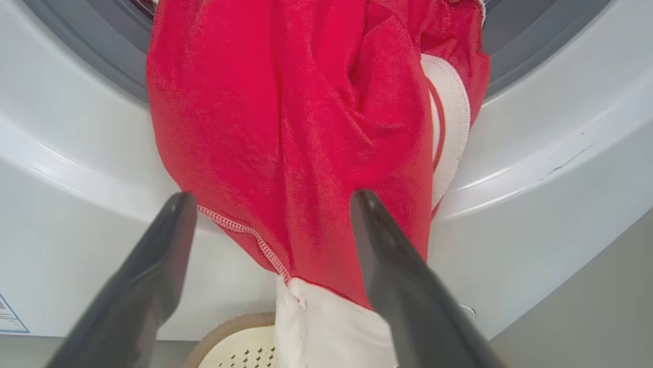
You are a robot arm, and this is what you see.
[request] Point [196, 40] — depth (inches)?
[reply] About 8.1in.
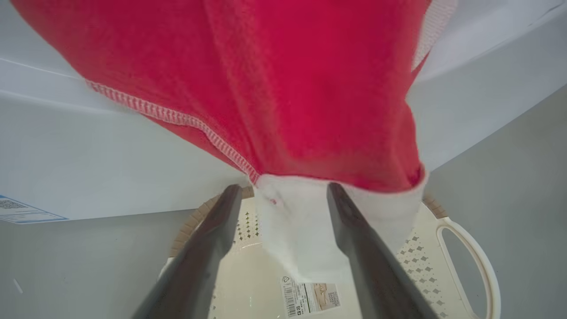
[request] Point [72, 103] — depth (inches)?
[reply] About 5.1in.
